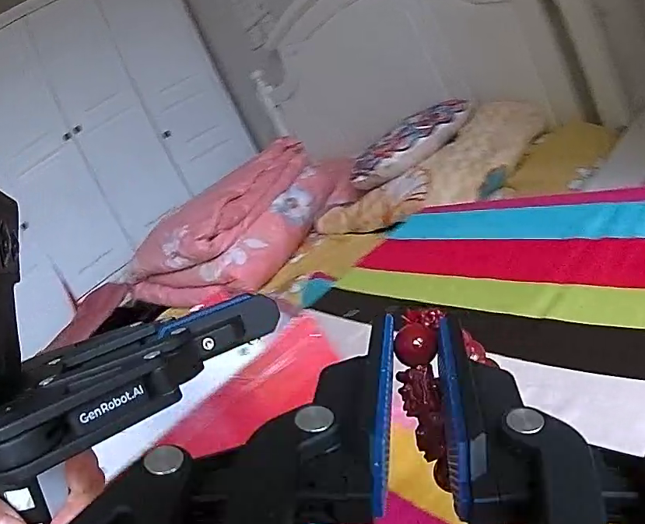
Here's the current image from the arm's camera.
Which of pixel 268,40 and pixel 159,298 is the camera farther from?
Pixel 268,40.

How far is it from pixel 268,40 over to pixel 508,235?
1.72 m.

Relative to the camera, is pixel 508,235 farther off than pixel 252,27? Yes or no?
No.

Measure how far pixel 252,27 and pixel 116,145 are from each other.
0.93 m.

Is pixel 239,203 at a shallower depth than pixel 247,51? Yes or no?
Yes.

